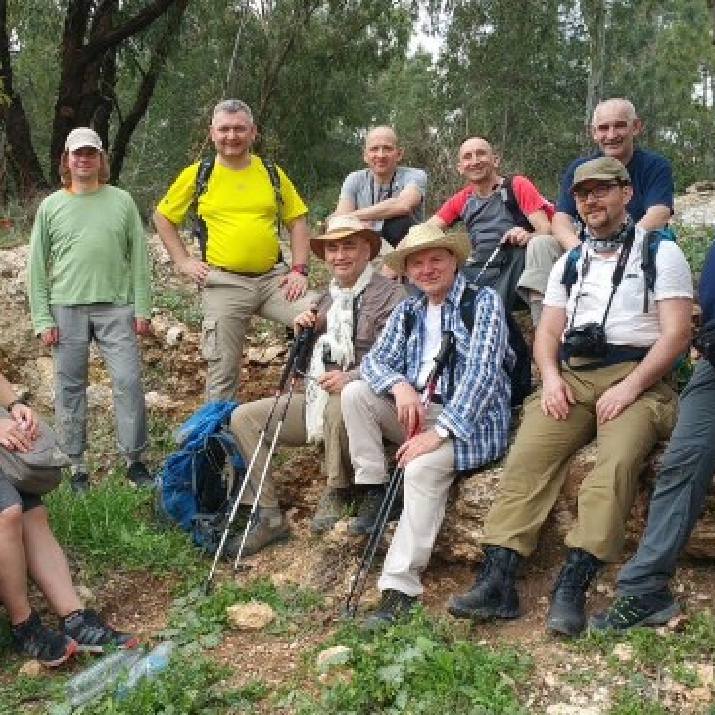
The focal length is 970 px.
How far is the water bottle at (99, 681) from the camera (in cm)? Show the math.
Opposite edges: (66, 700), (140, 651)
True span ≈ 38.5 cm
Apparent span = √((140 - 66)² + (700 - 651)²) = 89 px
Distance from the camera = focal length × true span / apparent span = 970 × 38.5 / 89 = 419.6 cm
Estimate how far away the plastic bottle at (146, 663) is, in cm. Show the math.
Opposite edges: (116, 688), (176, 646)
True span ≈ 31.4 cm
Apparent span = √((176 - 116)² + (688 - 646)²) = 73 px
Distance from the camera = focal length × true span / apparent span = 970 × 31.4 / 73 = 417.2 cm
